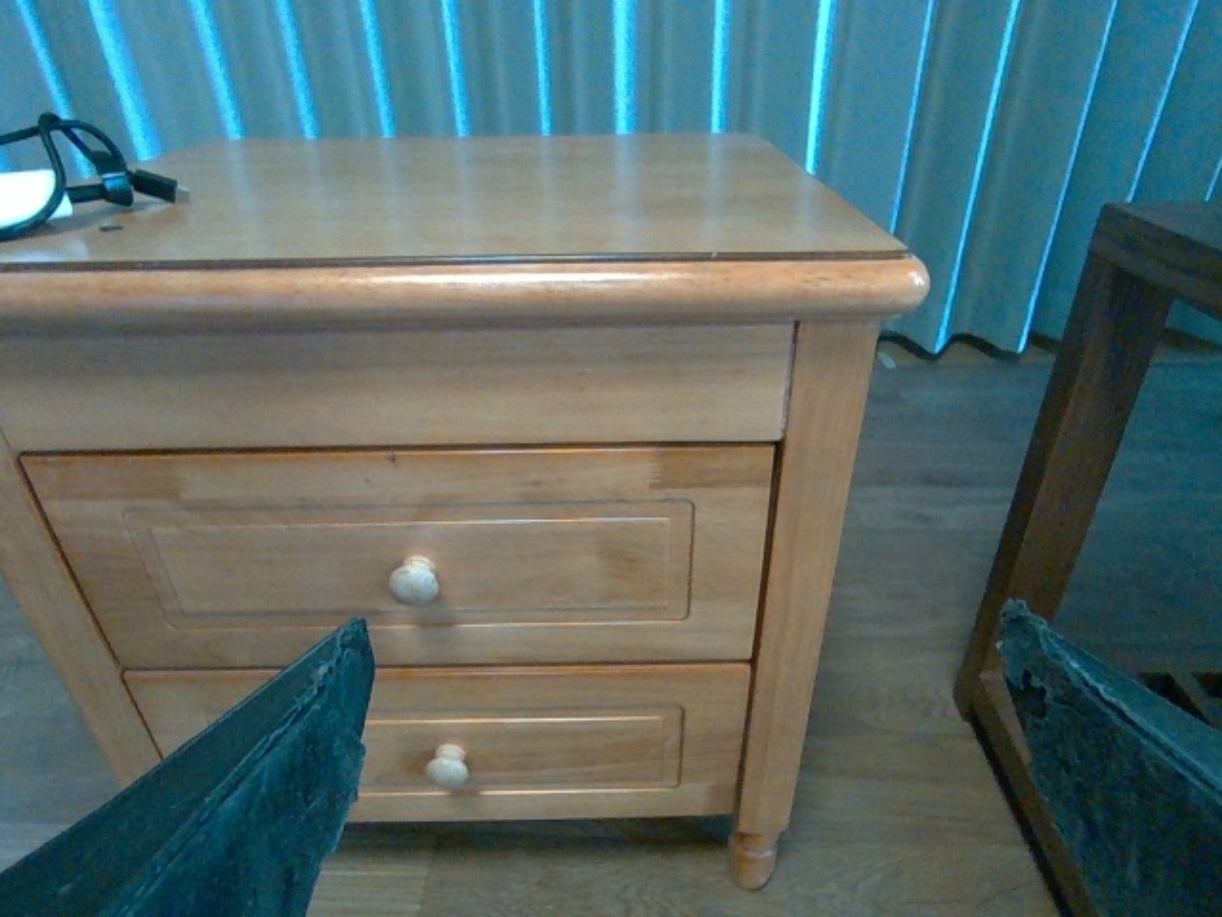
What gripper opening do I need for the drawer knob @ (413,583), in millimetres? 24
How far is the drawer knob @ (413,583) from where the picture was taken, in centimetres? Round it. 39
